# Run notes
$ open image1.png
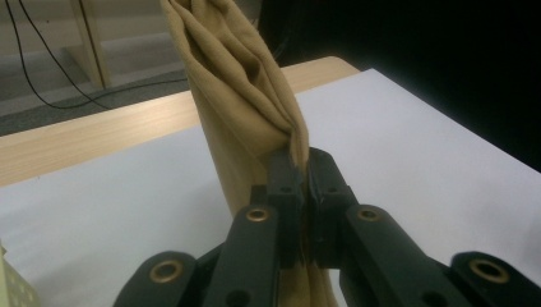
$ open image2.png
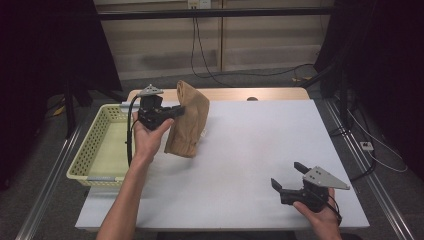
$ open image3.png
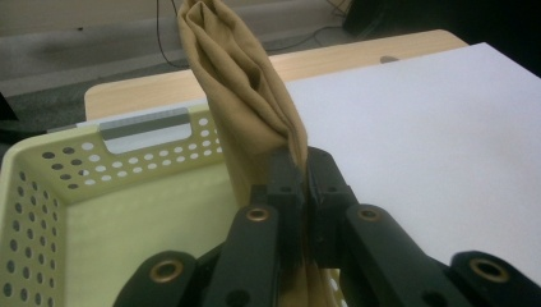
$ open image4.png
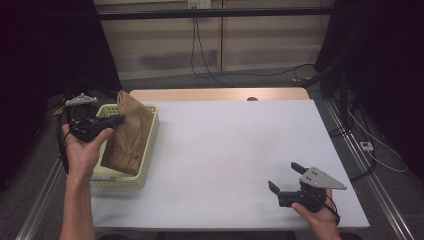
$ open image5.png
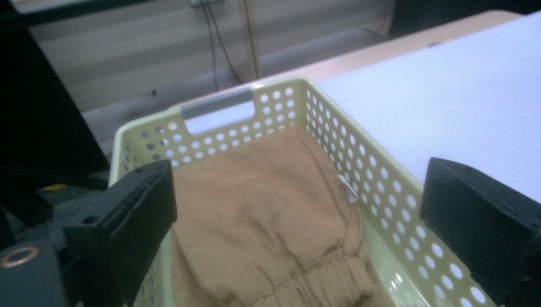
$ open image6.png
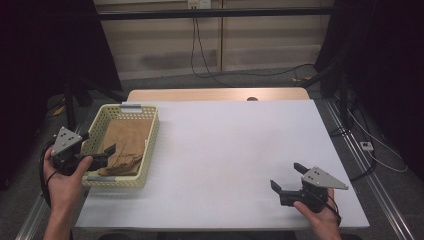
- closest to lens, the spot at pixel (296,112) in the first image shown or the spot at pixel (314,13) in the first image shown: the spot at pixel (296,112) in the first image shown
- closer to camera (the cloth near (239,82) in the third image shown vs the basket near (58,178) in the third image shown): the cloth
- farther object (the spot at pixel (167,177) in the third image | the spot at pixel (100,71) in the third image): the spot at pixel (100,71) in the third image
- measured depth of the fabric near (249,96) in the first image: 109mm
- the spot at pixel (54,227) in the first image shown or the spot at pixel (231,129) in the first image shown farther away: the spot at pixel (54,227) in the first image shown
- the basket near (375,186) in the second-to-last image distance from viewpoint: 227mm
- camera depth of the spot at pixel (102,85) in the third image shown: 415mm
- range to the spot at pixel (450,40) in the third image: 640mm
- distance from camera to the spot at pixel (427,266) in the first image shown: 53mm
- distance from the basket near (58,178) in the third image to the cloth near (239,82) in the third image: 236mm
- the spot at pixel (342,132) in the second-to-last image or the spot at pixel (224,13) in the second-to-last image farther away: the spot at pixel (224,13) in the second-to-last image
